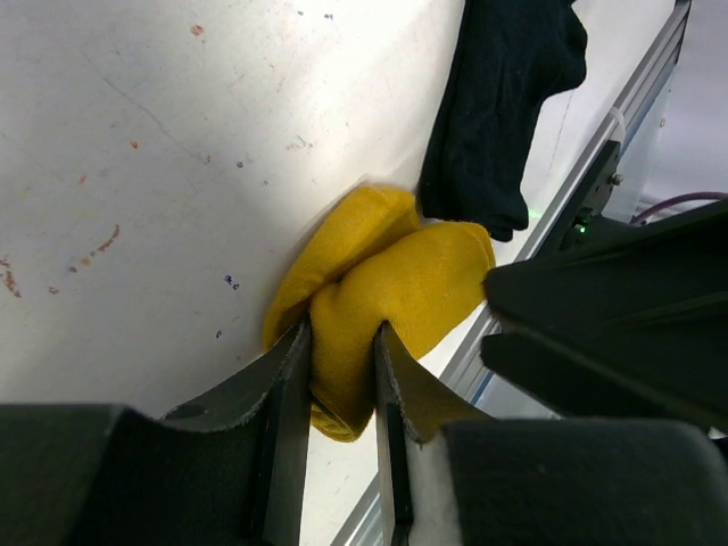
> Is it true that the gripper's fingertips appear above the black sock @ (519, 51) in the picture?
No.
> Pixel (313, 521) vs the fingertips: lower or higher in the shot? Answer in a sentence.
In the shot, pixel (313, 521) appears lower than the fingertips.
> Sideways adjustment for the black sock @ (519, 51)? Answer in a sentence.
The sideways correction needed to align the end effector with the black sock @ (519, 51) is 7.0 centimetres to the right.
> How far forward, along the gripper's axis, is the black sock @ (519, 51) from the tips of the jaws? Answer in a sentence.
In the pointing direction, the distance still to close between the jaws and the black sock @ (519, 51) is 11.0 centimetres.
